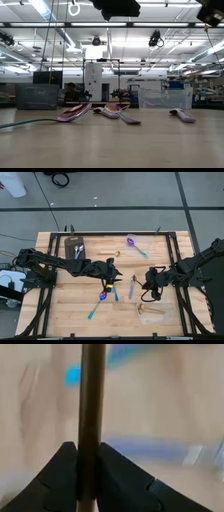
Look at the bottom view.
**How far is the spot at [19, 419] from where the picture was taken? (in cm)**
32.3 centimeters

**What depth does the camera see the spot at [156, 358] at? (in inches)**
12.8 inches

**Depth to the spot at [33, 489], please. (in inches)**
2.7 inches

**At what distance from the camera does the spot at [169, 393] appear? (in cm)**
31.4 centimeters

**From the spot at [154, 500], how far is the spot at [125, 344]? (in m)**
0.288 meters

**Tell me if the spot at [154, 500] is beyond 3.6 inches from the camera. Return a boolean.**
false

